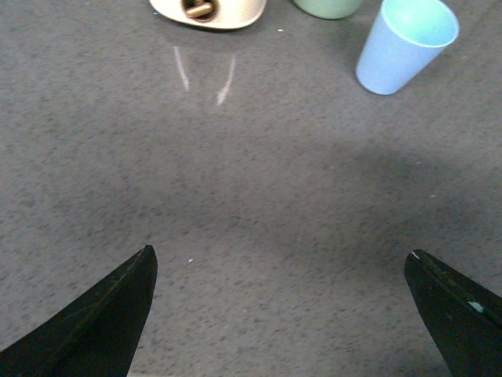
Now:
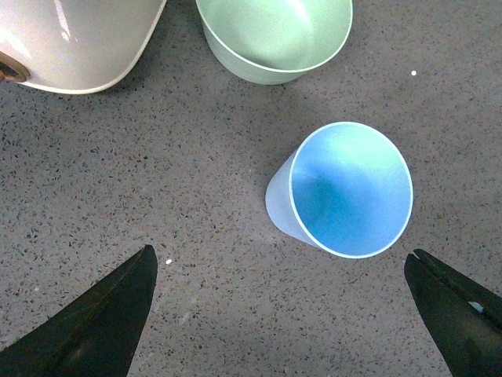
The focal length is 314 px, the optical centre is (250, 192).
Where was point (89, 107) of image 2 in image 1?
[237, 42]
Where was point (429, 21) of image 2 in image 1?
out of view
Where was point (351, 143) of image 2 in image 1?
[407, 12]
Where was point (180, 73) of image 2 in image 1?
[282, 20]
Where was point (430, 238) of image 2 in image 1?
[477, 93]
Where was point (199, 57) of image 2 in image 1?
[291, 11]
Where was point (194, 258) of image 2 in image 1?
[323, 112]
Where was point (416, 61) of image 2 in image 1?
out of view
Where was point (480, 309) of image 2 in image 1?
on the gripper
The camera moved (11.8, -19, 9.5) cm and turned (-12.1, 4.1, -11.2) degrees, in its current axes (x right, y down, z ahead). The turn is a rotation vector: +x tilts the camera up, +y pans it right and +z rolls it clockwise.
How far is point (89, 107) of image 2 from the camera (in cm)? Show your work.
Match in image 1: (237, 42)
Lens distortion: small
With the camera's turn undone = (237, 42) rotated by (12.1, -4.1, 11.2) degrees = (252, -52)
Parallax in x = 252 - 89 = 163 px
Pixels from centre = 252 - 250 = 2 px
Depth = (focal length * move right - pixels from centre * move ahead) / parallax = (314 * 11.8 - 2 * 9.5) / 163 = (3705.2 - 19) / 163 = 3686.2 / 163 = 22.6 cm
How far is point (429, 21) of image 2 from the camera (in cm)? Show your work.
Match in image 1: out of view, so can't triangulate
Estimated depth: about 32.4 cm
